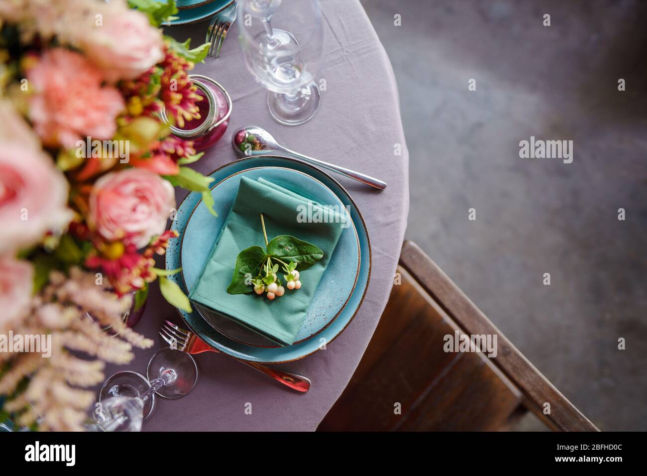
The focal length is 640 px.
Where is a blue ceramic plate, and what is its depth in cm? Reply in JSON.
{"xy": [309, 342], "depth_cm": 82.4}
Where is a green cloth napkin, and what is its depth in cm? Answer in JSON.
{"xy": [250, 235], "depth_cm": 81.2}
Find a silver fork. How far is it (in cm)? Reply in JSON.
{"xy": [201, 347], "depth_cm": 82.8}
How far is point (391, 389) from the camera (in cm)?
103.8
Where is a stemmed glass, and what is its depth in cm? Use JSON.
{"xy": [140, 390], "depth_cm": 84.3}
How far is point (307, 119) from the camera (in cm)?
86.4
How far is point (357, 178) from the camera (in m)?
0.851
